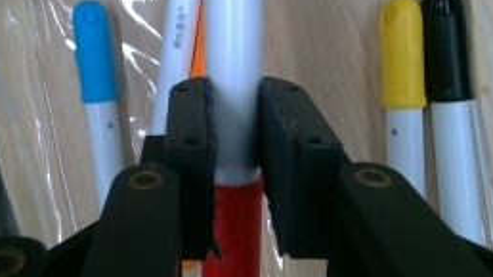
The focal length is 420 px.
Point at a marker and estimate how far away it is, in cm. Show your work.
Position in the image: (90, 20)
Edge pixels: (85, 105), (116, 101)
Size in the image = sqrt((116 - 85)^2 + (105 - 101)^2) = 31 px
Real size: about 1.4 cm
Distance from the camera = focal length * real size / size in the image = 420 * 1.4 / 31 = 19.0 cm
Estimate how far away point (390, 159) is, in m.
0.177
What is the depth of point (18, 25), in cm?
20.8
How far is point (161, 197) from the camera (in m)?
0.069
